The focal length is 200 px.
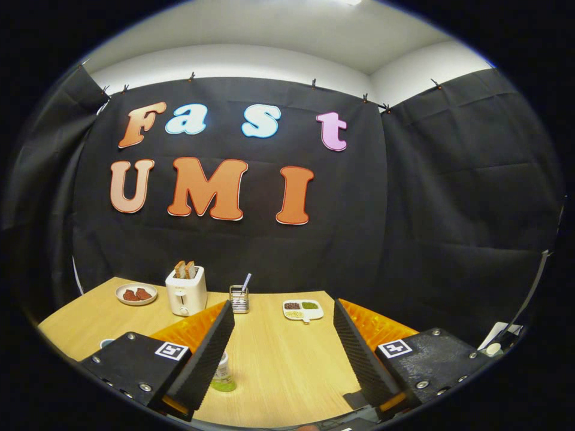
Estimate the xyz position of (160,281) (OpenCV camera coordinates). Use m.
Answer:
(-0.623, 0.365, 0.762)

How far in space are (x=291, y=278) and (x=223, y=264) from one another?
0.322m

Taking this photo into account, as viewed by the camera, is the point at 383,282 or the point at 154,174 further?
the point at 383,282

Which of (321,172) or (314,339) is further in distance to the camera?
(321,172)

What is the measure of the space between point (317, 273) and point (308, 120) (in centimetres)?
87.3

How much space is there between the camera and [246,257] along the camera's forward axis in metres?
0.826

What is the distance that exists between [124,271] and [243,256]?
0.694 m

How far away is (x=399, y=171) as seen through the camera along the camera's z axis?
0.896 m

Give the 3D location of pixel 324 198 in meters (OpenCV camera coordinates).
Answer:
(0.173, -0.091, 0.893)

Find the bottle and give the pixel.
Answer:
[223,377]

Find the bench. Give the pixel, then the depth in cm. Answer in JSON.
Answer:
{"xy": [290, 365], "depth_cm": 34.6}

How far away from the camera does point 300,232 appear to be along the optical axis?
0.869 meters

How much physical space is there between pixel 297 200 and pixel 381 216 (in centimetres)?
45.8

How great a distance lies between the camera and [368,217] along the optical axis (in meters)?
0.925

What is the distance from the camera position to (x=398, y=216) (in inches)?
34.90

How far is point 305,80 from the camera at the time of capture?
3.130 ft

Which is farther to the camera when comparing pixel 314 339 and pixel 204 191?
pixel 204 191

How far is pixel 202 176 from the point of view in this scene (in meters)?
0.798

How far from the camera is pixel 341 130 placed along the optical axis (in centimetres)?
93.2
